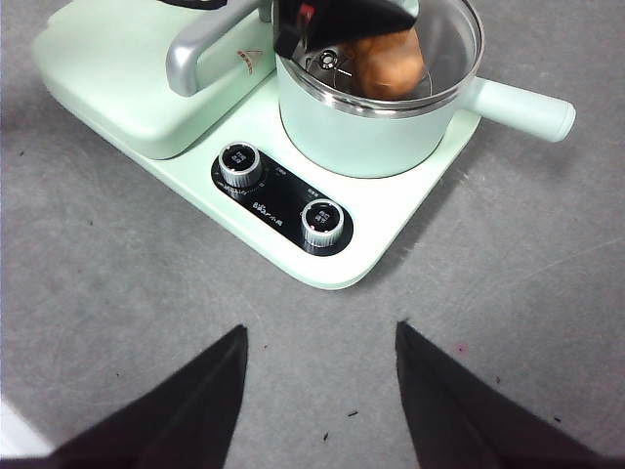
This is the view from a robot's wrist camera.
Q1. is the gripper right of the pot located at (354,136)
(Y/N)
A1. N

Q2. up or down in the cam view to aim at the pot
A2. up

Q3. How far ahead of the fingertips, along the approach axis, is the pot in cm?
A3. 22.2 cm

